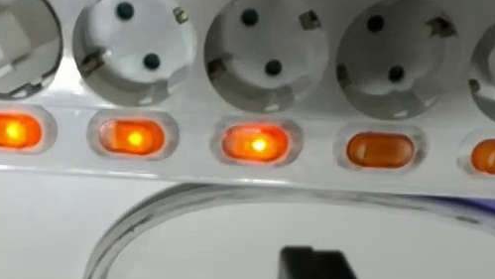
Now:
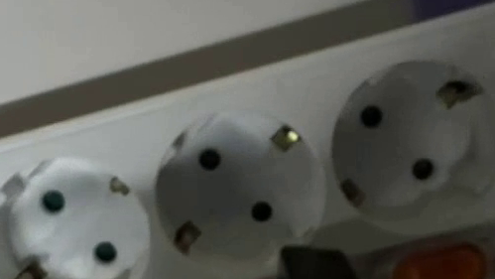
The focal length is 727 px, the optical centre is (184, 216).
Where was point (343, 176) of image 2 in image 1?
[340, 61]
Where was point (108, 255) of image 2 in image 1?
[153, 64]
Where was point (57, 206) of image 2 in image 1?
[127, 15]
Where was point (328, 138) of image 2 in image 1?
[340, 33]
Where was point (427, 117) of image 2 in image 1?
[413, 37]
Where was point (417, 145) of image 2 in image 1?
[398, 55]
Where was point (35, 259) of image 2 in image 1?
[99, 50]
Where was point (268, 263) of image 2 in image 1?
[267, 107]
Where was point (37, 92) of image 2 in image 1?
out of view
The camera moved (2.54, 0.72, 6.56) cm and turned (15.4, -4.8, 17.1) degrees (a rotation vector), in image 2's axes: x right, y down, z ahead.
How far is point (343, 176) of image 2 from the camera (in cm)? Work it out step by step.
Match in image 1: (340, 61)
Lens distortion: small
With the camera's turn undone = (340, 61) rotated by (-15.4, 4.8, -17.1) degrees = (375, 207)
Shift in x = 375 − 343 = 32 px
Pixels from centre = 375 − 184 = 191 px
Depth = (focal length × move right − pixels from centre × move ahead) / shift = (727 × 2.54 − 191 × 6.56) / 32 = (1846.58 − 1252.96) / 32 = 593.62 / 32 = 18.6 cm
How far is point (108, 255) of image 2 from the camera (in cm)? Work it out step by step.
Match in image 1: (153, 64)
Lens distortion: small
With the camera's turn undone = (153, 64) rotated by (-15.4, 4.8, -17.1) degrees = (200, 265)
Shift in x = 200 − 108 = 92 px
Pixels from centre = 200 − 184 = 16 px
Depth = (focal length × move right − pixels from centre × move ahead) / shift = (727 × 2.54 − 16 × 6.56) / 92 = (1846.58 − 104.96) / 92 = 1741.62 / 92 = 18.9 cm
